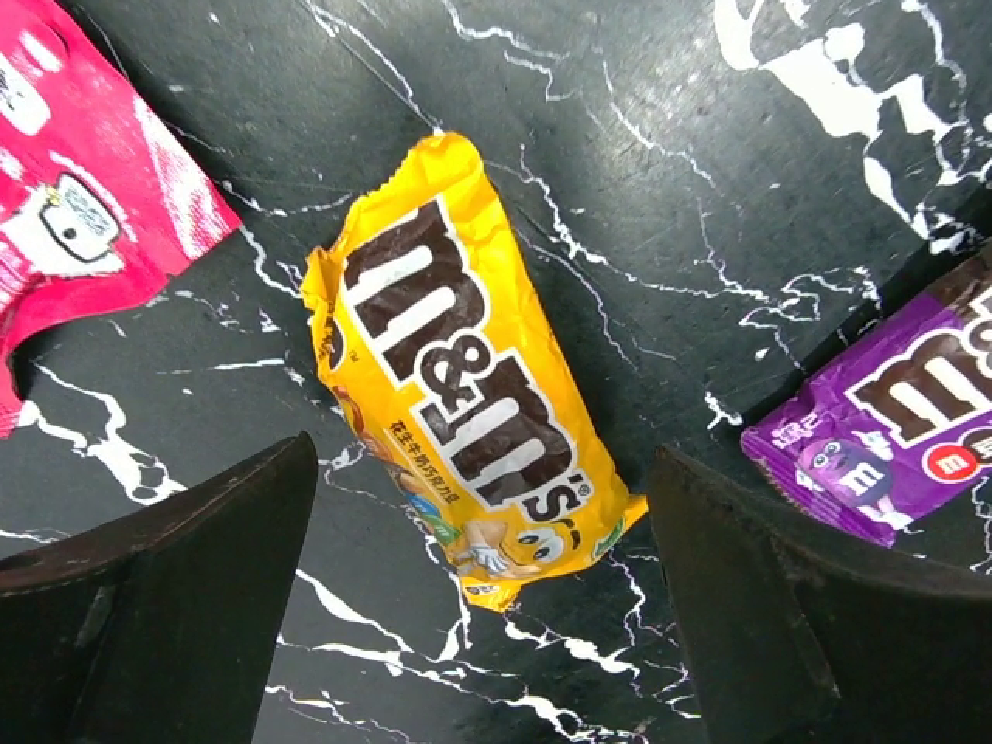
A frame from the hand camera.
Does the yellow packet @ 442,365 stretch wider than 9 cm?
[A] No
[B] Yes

[A] No

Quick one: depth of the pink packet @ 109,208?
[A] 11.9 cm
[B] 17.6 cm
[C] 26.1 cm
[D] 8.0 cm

[A] 11.9 cm

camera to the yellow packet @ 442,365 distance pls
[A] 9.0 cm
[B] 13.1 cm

[B] 13.1 cm

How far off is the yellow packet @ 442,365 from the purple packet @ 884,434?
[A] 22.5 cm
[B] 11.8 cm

[B] 11.8 cm

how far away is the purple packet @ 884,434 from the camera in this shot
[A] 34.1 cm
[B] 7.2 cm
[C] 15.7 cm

[C] 15.7 cm

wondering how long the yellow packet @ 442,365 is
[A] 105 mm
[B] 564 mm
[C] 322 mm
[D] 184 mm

[A] 105 mm

